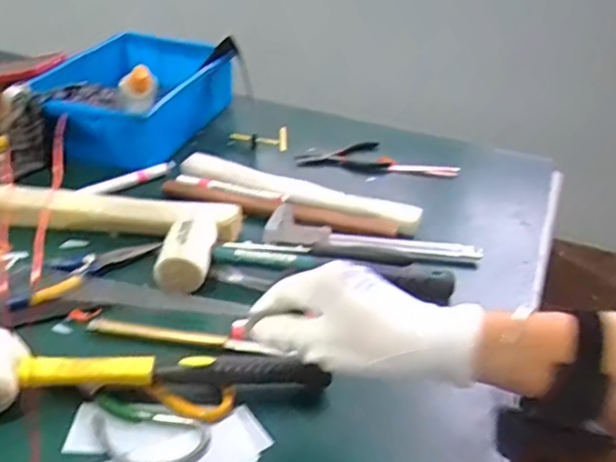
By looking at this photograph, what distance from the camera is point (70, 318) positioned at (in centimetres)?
55.1

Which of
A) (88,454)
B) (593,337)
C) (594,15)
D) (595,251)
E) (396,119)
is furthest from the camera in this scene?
(396,119)

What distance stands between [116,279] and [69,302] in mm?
49

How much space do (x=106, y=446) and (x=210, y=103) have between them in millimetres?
604

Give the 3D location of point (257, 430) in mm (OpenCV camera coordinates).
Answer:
(-38, 151, 457)

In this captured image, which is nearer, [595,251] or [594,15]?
[594,15]

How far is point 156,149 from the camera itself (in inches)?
30.49

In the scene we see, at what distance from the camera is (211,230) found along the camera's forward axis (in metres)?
0.617

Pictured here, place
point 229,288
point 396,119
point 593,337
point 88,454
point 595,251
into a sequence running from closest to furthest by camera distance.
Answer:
point 593,337, point 88,454, point 229,288, point 595,251, point 396,119

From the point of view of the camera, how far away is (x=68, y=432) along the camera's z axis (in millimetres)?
449

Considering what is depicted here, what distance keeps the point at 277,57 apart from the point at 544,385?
1.331 metres

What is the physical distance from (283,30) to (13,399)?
125.1 cm

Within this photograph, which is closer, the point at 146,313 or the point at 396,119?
the point at 146,313

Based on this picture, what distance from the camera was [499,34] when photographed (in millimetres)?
1008

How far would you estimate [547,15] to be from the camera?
0.845m

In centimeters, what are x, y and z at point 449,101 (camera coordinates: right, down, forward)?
(30.3, -27.6, 128.6)

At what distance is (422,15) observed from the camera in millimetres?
1168

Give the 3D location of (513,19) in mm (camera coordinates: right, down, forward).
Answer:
(323, -332, 946)

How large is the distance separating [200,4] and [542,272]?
1.245m

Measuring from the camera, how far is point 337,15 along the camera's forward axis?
1380mm

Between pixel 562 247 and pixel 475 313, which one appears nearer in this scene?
pixel 475 313

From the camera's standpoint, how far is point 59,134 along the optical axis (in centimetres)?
76.6

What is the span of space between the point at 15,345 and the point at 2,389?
0.038 meters
